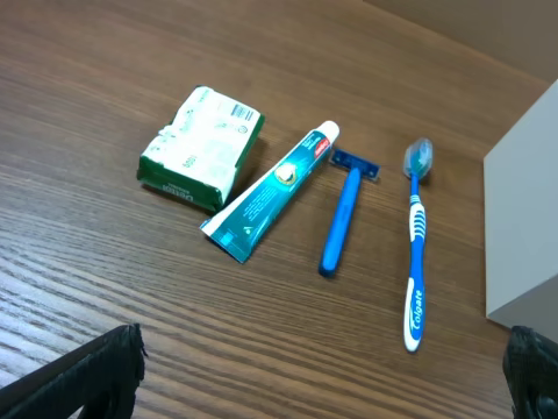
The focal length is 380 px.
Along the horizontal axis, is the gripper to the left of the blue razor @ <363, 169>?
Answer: Yes
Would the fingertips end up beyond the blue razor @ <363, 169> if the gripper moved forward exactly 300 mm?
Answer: Yes
